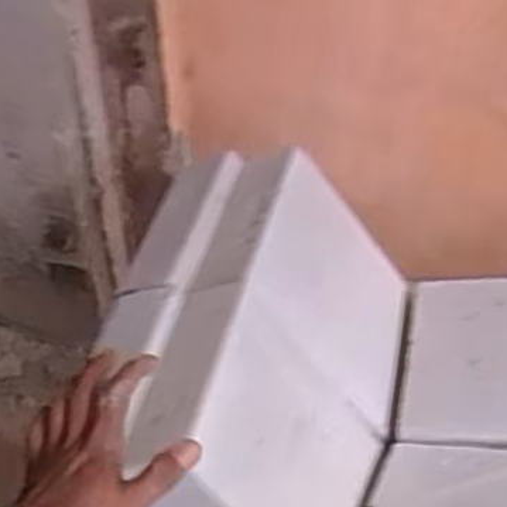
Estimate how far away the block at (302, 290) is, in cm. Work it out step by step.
Opposite edges: (247, 161), (385, 432)
True span ~ 31.9 cm
Apparent span = sqrt((385 - 247)**2 + (432 - 161)**2) = 304 px
Focal length ~ 900 px
Distance = focal length * true span / apparent span = 900 * 31.9 / 304 = 94.4 cm
